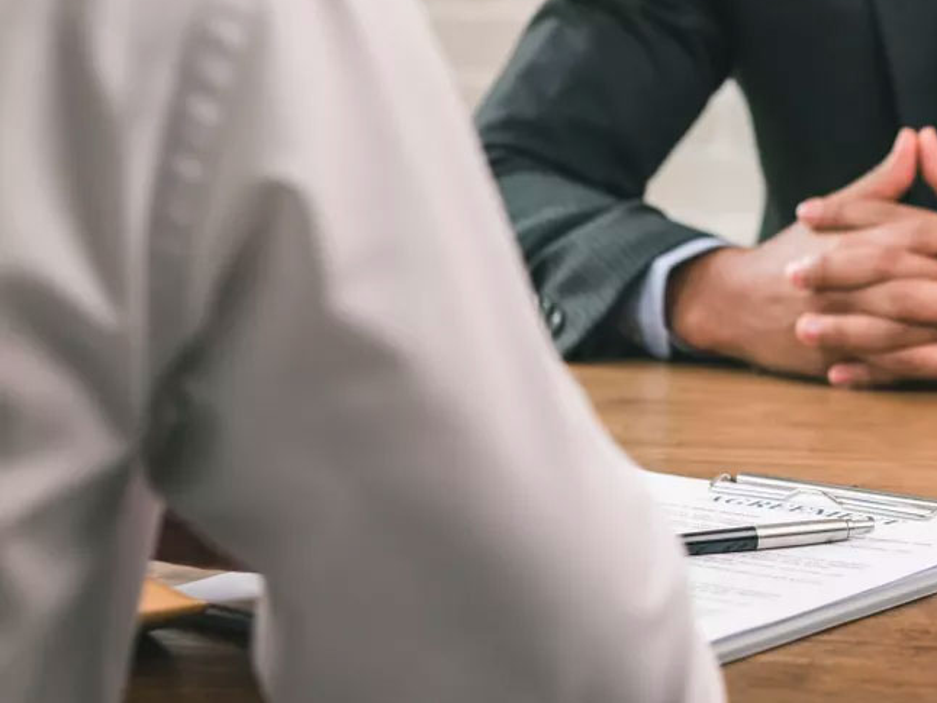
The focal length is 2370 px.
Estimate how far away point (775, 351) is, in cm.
152.4
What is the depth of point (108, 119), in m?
0.68
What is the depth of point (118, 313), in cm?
68.5
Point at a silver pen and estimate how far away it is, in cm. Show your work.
Position in the image: (773, 535)
Edge pixels: (685, 544), (875, 526)
Size in pixels = √((875 - 685)² + (544 - 526)²) = 191 px
Actual size ≈ 8.0 cm
Distance = focal length × actual size / size in pixels = 2370 × 8.0 / 191 = 99.3 cm
